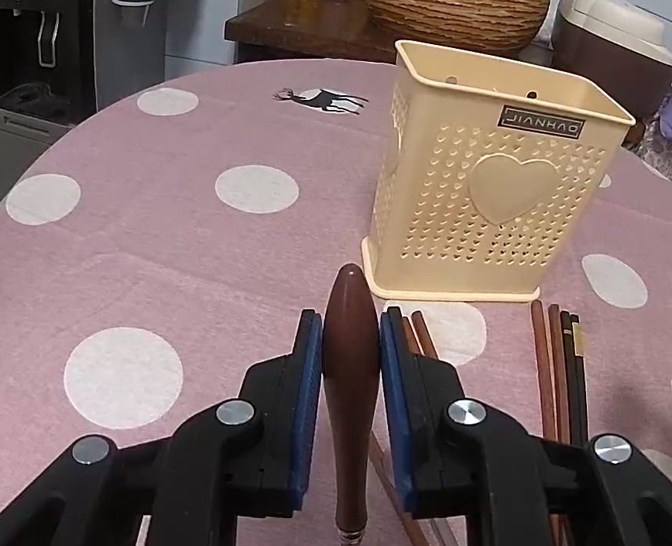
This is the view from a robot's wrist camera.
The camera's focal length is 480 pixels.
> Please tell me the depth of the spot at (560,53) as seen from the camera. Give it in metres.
0.692
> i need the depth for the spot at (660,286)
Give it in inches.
14.3
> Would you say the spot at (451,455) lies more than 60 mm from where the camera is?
Yes
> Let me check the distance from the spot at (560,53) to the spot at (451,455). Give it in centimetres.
82.5
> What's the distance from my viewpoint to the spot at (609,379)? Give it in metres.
0.283
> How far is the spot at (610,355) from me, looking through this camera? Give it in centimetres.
29.9
